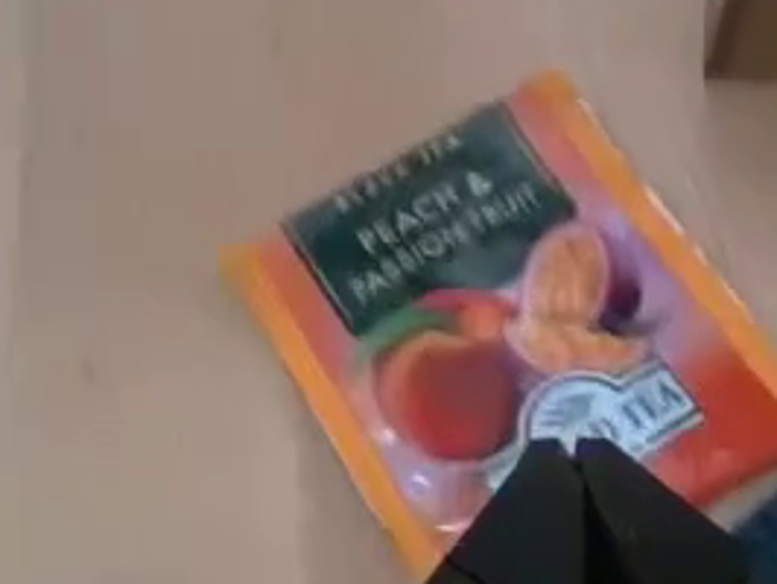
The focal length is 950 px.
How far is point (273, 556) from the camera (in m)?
0.14
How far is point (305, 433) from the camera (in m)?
0.15
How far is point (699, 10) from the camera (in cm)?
17.3
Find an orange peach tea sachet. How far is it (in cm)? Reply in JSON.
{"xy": [500, 313], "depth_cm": 15.1}
